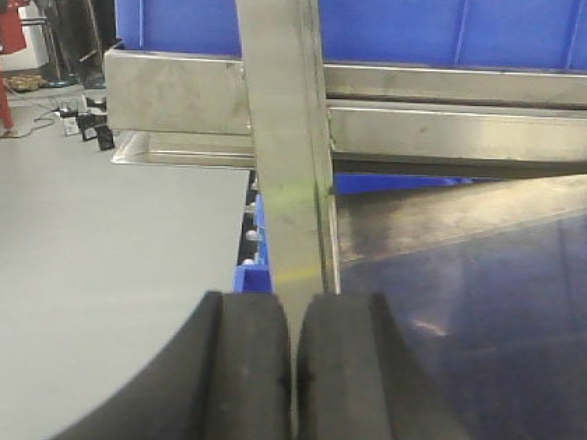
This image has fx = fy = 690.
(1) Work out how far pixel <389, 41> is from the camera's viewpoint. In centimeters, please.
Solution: roughly 62.1 cm
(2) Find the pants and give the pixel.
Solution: not in this picture
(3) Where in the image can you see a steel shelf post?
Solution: <285, 85>
